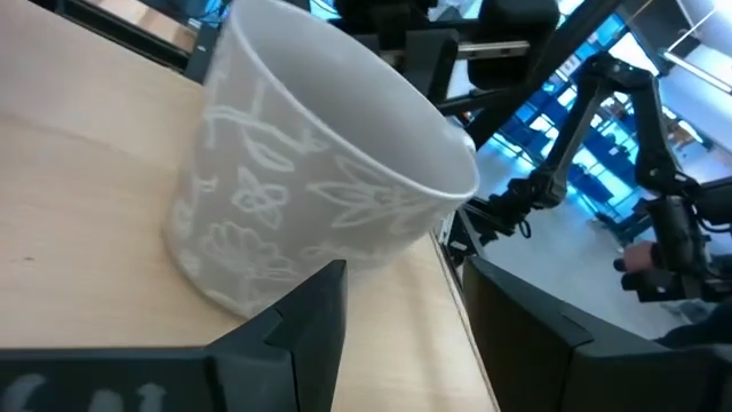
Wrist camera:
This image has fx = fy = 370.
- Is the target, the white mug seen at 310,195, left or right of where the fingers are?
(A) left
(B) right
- A
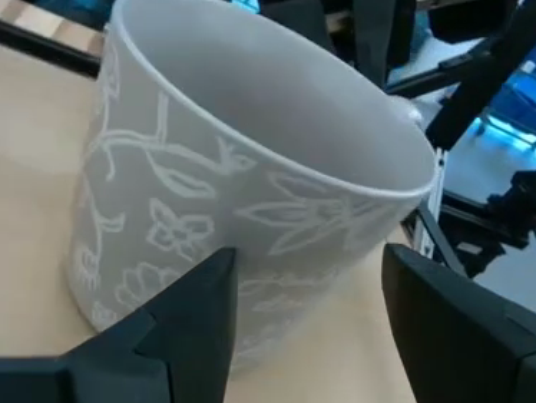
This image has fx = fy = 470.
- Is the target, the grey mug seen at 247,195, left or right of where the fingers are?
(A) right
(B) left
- B
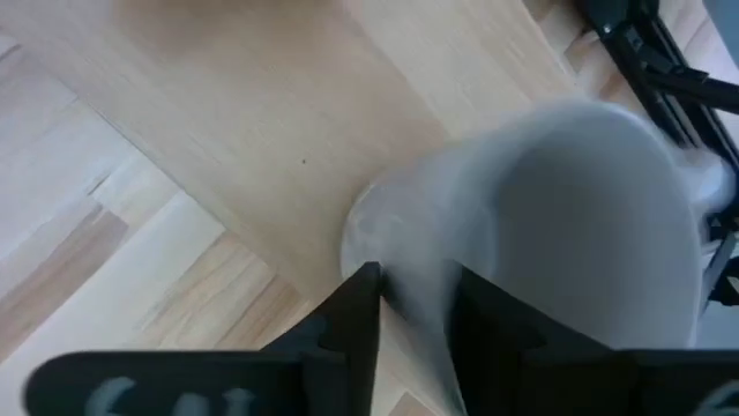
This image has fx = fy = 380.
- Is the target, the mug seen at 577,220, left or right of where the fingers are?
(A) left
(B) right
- B
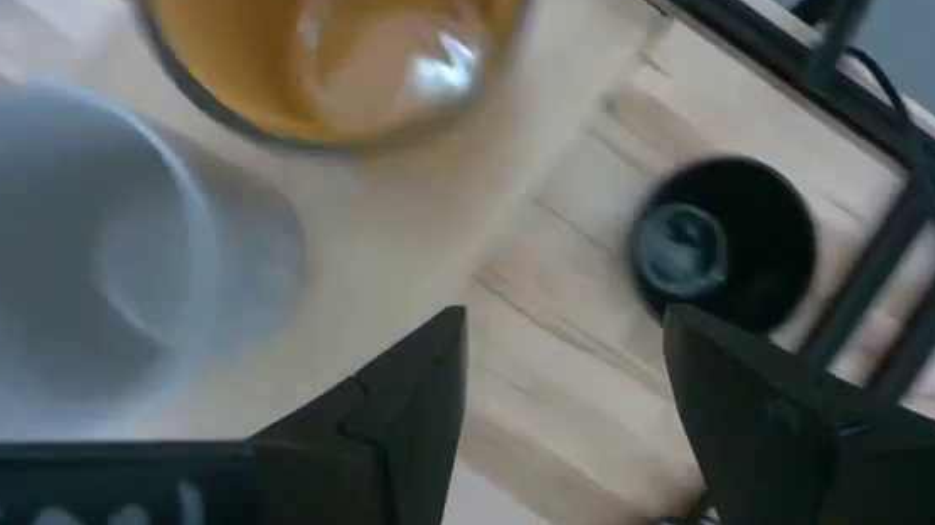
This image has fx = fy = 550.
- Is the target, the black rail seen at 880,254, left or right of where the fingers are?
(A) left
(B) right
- B
